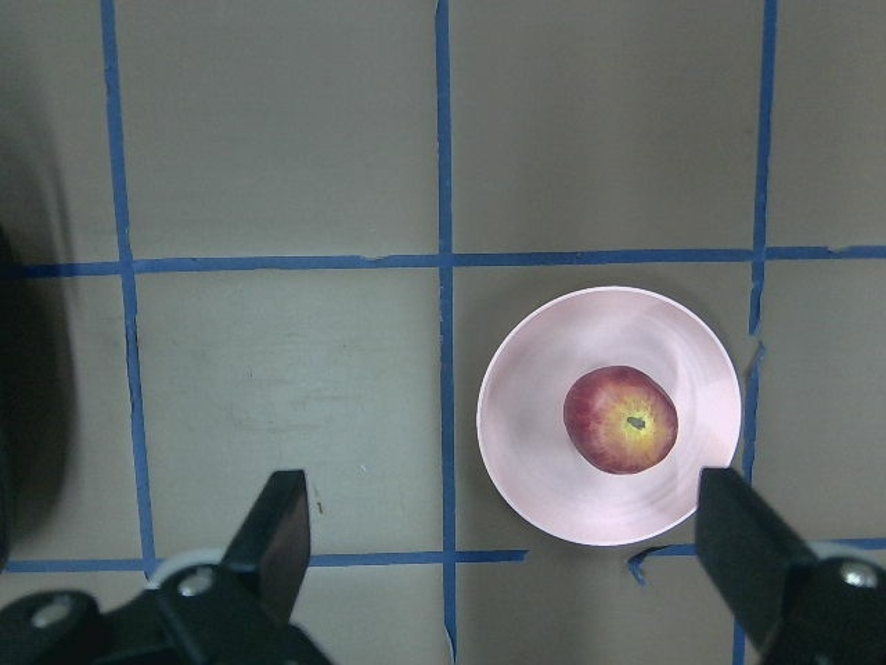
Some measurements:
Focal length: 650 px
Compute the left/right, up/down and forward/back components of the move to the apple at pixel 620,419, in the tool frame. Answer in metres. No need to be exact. 0.09 meters right / 0.08 meters down / 0.27 meters forward.
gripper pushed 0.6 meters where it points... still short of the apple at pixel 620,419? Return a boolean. False
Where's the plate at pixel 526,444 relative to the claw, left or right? Right.
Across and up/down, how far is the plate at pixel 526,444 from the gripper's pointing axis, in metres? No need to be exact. 0.04 meters right / 0.12 meters down.
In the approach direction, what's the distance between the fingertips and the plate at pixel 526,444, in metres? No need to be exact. 0.33 meters.
